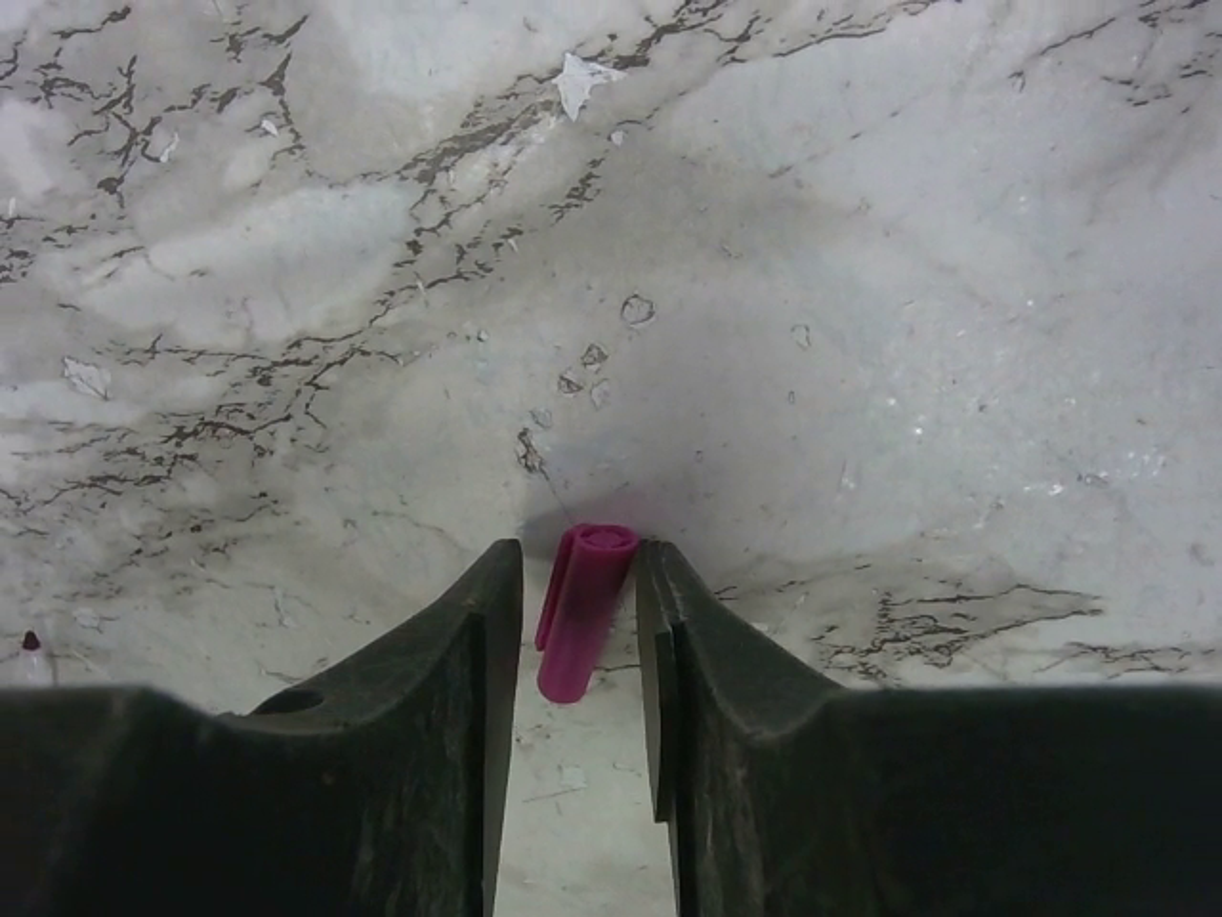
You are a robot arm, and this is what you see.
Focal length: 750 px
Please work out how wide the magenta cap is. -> 14 millimeters wide.
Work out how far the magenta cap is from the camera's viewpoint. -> About 143 millimeters.
